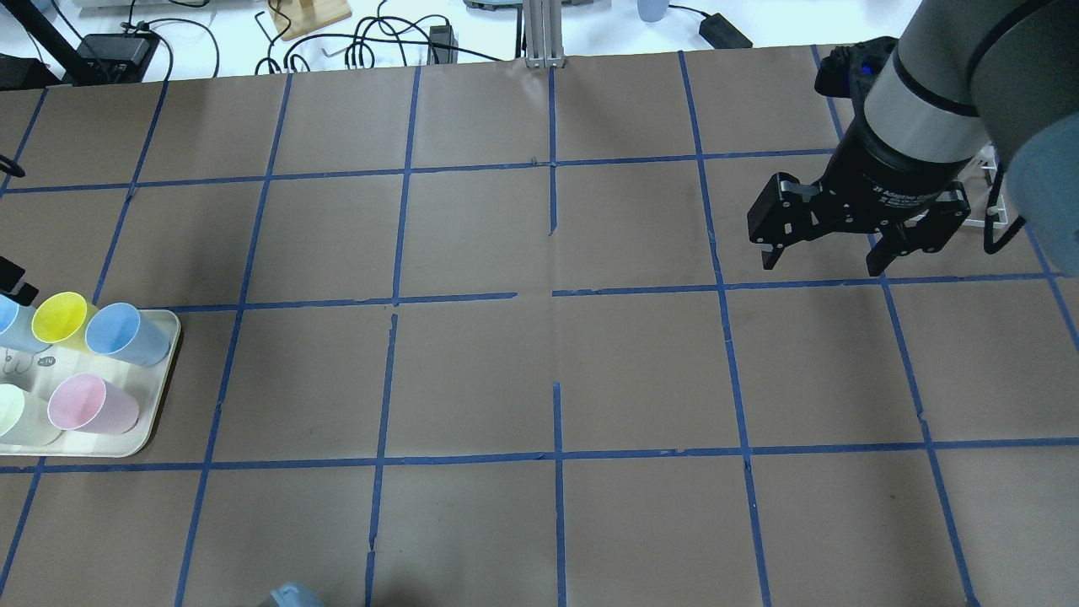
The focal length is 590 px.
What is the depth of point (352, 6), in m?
1.281
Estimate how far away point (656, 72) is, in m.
1.047
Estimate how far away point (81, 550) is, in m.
0.771
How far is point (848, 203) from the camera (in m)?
0.412
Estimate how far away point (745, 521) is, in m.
0.741
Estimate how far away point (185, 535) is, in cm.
76.9
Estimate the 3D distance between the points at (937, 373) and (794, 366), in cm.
19.0
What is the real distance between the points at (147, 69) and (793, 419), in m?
1.398
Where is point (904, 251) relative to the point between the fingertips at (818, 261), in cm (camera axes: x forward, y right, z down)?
-4.8, 4.7, -0.5
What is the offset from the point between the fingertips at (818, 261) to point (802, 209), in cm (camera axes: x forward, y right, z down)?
-5.0, -3.7, -3.9
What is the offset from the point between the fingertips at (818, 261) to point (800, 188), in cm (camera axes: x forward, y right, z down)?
-8.5, -5.4, -4.9
